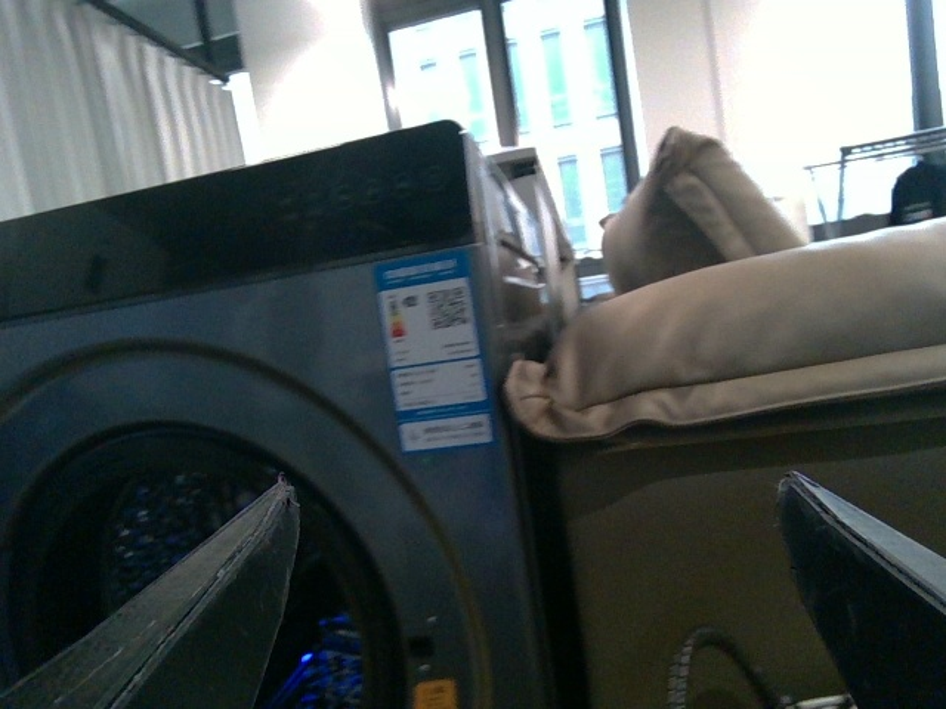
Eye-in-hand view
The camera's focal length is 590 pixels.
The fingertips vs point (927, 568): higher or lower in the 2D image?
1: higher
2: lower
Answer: 1
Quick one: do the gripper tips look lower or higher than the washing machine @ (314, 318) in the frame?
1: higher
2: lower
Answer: 2
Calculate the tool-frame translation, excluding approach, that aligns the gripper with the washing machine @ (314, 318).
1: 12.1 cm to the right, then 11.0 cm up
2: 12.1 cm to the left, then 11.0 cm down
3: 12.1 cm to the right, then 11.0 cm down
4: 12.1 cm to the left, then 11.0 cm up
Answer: 2
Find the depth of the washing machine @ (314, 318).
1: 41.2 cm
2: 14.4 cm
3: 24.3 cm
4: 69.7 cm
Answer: 1
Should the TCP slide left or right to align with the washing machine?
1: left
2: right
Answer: 1
